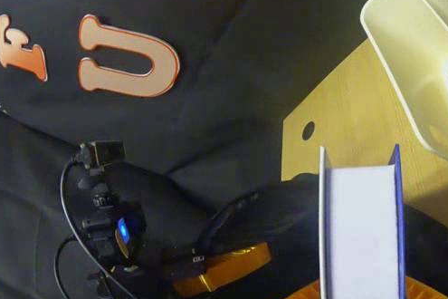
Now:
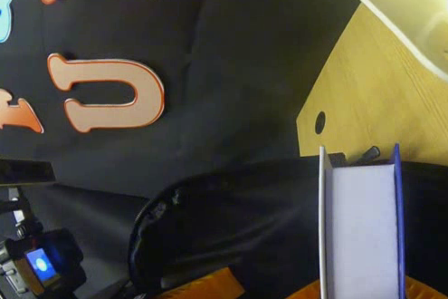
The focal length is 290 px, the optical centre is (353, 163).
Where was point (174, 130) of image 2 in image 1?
[174, 106]
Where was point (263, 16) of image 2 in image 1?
[288, 31]
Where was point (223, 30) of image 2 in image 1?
[250, 34]
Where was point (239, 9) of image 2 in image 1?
[270, 20]
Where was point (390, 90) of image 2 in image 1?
[377, 122]
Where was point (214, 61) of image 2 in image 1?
[233, 57]
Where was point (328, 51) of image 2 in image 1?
[331, 70]
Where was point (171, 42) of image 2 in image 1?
[202, 32]
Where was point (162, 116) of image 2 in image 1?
[168, 92]
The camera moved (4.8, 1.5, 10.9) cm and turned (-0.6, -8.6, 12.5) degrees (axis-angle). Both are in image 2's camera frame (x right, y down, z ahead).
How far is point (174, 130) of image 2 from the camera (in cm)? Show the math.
In image 1: (174, 106)
Lens distortion: too large to triangulate
Depth ~ 68.3 cm
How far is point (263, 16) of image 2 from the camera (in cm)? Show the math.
In image 1: (288, 31)
Lens distortion: too large to triangulate
Depth ~ 48.2 cm
